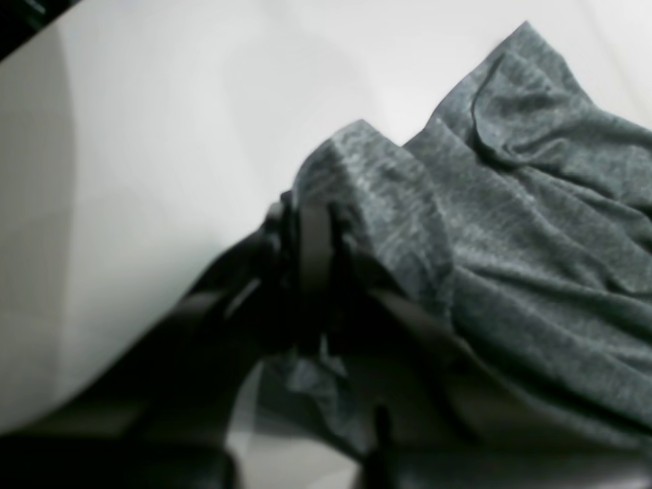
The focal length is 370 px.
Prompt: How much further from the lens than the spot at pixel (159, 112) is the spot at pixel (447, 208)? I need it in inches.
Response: around 1.3 in

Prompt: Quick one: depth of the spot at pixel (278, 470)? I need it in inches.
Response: around 7.3 in

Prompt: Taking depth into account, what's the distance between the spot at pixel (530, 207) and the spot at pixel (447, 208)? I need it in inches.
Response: around 2.3 in

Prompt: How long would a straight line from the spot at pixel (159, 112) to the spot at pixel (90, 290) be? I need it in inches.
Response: around 4.4 in

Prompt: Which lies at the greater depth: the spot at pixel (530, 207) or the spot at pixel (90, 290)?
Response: the spot at pixel (530, 207)

